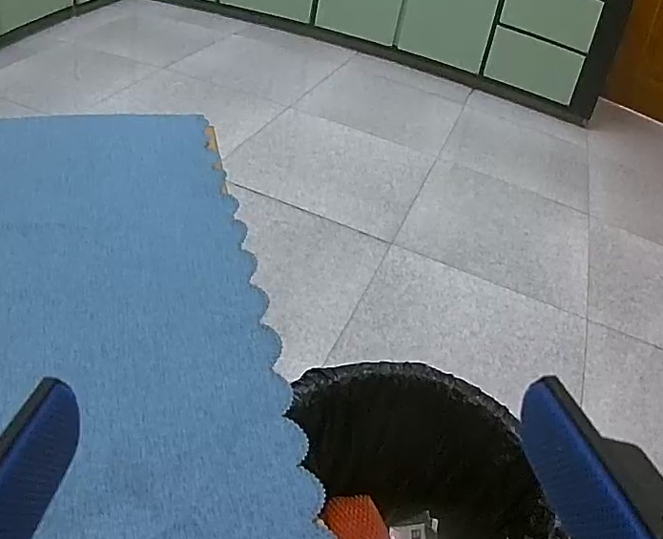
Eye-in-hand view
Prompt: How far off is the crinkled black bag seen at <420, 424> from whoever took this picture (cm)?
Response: around 68 cm

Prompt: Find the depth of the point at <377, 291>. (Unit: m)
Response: around 1.21 m

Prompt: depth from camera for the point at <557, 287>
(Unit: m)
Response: around 1.33 m

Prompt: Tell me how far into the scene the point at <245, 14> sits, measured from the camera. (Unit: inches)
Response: around 93 in

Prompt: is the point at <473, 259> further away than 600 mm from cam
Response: yes

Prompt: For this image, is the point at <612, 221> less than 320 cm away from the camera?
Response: yes

